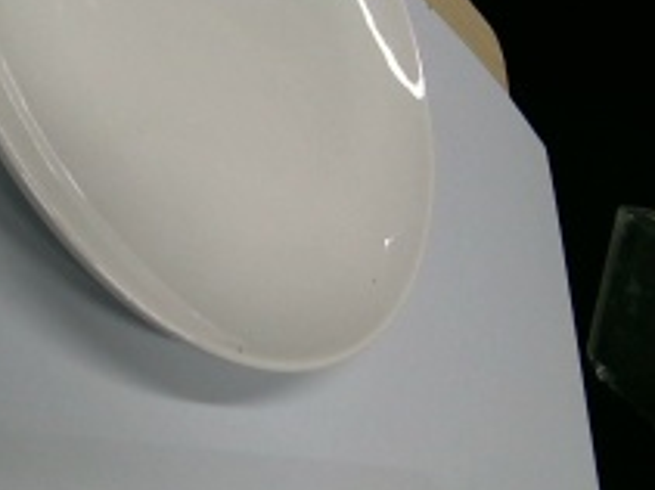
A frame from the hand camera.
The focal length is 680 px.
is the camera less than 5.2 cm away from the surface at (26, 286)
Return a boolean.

False

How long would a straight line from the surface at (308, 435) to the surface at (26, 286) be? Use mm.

100 mm.

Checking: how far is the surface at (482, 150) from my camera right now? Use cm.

37.3 cm.

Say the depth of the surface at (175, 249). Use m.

0.166 m.

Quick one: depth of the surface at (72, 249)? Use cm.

12.3 cm.

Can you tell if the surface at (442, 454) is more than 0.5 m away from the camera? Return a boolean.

False

